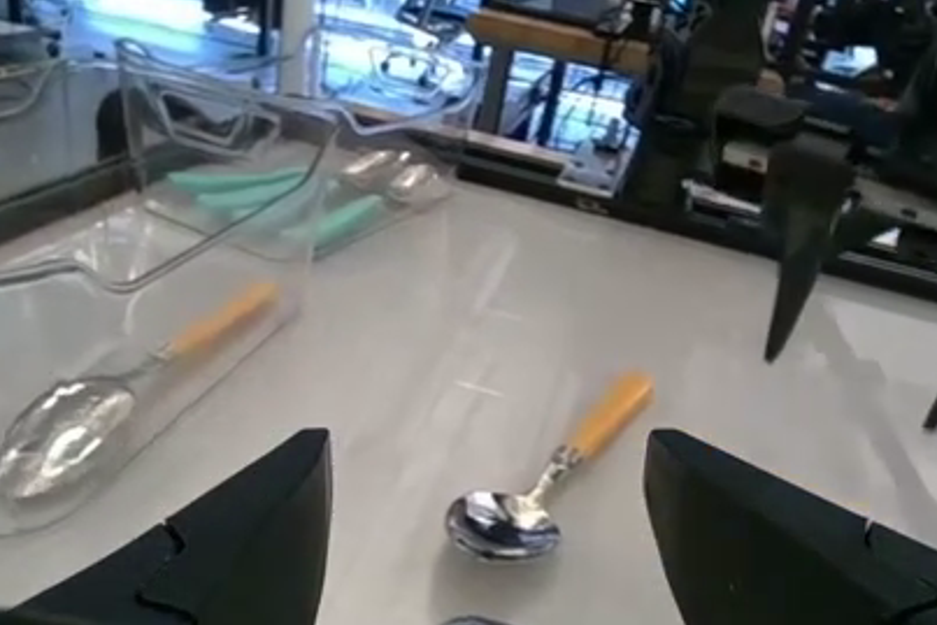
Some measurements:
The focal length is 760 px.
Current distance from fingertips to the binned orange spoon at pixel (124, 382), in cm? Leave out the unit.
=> 27.2
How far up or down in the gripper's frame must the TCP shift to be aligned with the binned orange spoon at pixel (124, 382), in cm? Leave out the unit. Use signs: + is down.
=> 8.2
